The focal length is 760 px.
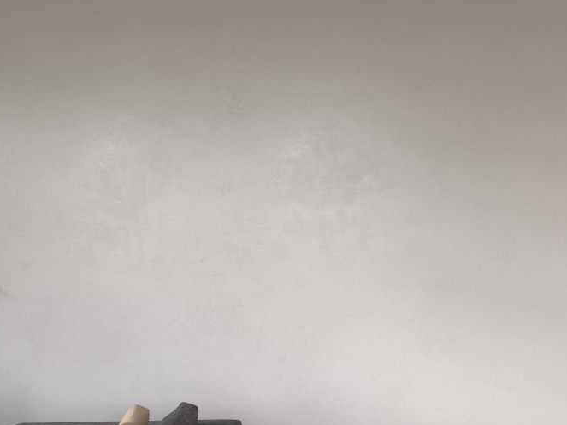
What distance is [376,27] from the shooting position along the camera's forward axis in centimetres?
492

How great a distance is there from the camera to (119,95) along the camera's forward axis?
505cm

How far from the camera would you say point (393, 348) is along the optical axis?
479 centimetres

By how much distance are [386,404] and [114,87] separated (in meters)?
2.72

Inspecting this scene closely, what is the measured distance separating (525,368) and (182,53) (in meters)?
2.98

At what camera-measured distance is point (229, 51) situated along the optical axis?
500 centimetres

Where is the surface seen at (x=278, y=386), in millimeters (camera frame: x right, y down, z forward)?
(-33, 1127, 4839)

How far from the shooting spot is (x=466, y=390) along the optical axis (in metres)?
4.73

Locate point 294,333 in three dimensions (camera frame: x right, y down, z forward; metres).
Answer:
(0.07, 0.78, 4.85)

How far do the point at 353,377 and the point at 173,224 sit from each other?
1534 millimetres

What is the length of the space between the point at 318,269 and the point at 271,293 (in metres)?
0.34

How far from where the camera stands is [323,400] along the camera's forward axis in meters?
4.81

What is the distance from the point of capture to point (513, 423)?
185 inches

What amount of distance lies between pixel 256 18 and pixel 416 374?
2504 mm

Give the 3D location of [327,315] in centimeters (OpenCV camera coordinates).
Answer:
(28, 66, 484)

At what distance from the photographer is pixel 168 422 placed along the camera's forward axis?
3.28 metres

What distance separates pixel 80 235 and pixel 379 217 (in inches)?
77.4

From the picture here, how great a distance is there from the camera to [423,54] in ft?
16.0
